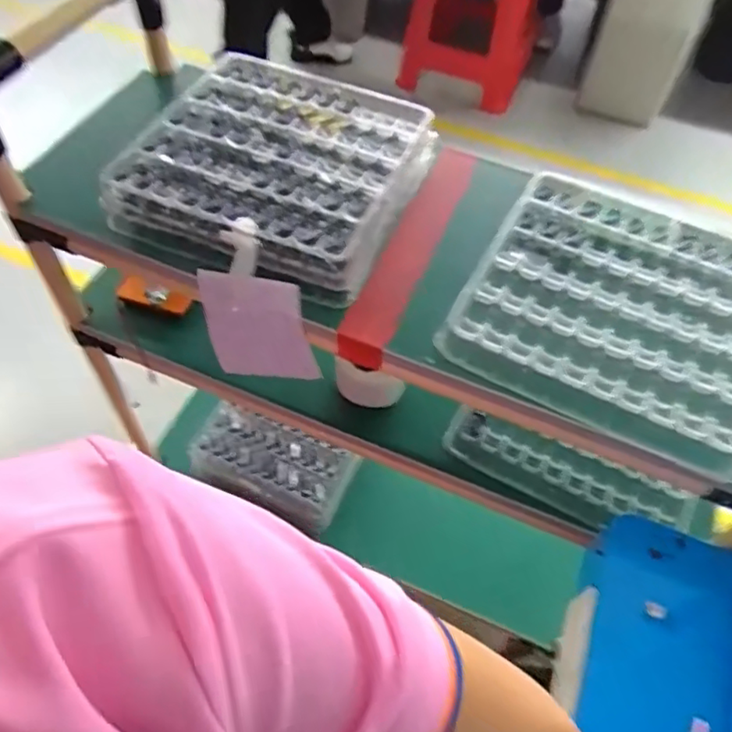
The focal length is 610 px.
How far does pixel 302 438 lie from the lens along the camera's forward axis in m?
1.03

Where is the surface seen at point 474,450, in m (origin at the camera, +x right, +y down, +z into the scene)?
(0.118, 0.093, 0.674)

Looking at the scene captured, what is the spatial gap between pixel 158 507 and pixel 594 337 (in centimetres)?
45.1

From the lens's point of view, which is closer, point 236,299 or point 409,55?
point 236,299

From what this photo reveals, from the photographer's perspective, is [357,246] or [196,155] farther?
[196,155]

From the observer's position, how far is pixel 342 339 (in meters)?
0.55

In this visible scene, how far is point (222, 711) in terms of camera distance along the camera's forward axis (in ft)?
0.58

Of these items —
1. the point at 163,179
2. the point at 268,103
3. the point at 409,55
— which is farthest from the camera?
the point at 409,55

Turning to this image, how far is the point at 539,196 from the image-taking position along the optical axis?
63.9 cm

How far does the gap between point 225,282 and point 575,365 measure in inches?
12.53

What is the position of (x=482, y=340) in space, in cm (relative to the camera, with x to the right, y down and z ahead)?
(9.7, -2.1, 51.3)

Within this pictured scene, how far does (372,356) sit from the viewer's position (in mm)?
558

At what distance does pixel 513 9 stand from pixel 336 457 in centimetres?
192.2

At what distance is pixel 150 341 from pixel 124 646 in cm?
61.5

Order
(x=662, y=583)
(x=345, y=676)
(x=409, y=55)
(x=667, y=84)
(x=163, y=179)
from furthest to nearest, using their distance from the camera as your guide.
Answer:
1. (x=409, y=55)
2. (x=667, y=84)
3. (x=163, y=179)
4. (x=662, y=583)
5. (x=345, y=676)

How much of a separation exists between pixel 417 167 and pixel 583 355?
0.828ft

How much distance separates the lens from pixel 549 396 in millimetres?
514

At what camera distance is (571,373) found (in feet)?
1.69

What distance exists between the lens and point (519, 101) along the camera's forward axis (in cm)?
229.5

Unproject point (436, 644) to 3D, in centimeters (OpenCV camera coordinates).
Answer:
(2.7, 10.8, 23.9)

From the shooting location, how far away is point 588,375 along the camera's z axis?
0.51m

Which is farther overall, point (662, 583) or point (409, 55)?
point (409, 55)

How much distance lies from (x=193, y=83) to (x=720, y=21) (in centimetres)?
236.7
